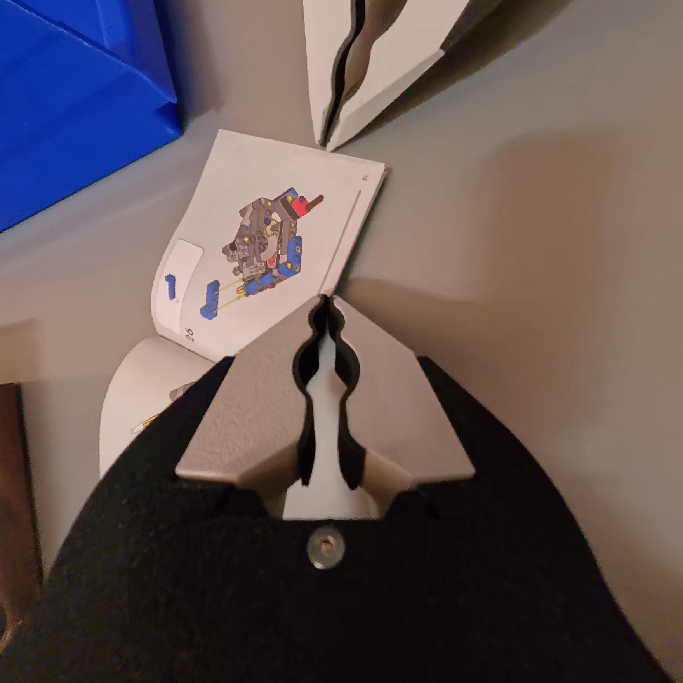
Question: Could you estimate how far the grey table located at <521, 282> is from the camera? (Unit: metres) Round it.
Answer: 0.14 metres.

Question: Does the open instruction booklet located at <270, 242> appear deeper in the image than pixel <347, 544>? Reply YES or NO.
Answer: YES.

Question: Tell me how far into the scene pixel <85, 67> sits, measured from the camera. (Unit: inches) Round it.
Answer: 5 inches.

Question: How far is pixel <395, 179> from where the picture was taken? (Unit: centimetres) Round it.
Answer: 16 centimetres.

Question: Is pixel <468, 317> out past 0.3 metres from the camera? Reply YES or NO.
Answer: NO.

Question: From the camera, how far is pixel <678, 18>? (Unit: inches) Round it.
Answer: 5 inches.

